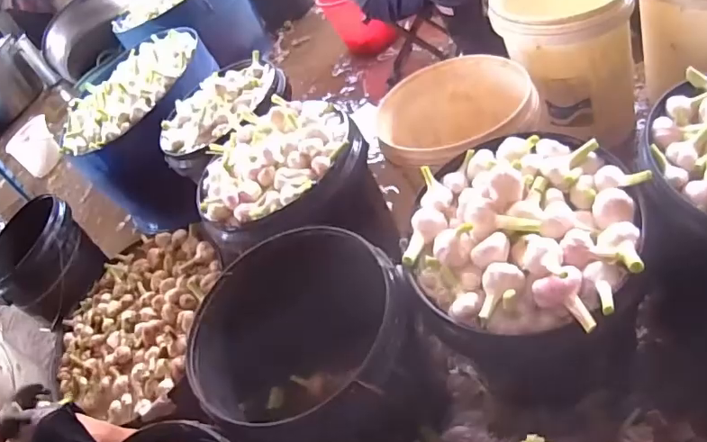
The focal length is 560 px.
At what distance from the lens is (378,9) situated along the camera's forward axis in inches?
64.02

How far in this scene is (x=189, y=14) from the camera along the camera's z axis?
2.15 meters

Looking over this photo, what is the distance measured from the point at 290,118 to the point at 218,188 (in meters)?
0.21

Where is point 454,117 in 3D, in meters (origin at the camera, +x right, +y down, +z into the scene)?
(0.228, -0.239, 1.255)

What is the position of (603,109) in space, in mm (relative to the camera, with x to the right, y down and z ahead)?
(579, -269, 1199)

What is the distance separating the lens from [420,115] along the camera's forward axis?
4.014 feet

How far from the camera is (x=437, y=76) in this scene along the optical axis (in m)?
1.21

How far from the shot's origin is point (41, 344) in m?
1.89

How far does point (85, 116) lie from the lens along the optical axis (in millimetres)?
1765

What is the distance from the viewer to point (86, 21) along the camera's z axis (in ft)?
8.21

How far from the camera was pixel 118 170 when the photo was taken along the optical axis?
1691 mm

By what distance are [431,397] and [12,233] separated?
1.50 meters

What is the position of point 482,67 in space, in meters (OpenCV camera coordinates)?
(0.266, -0.326, 1.123)

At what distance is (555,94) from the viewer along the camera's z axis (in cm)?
118.2

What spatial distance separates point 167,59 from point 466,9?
971 millimetres
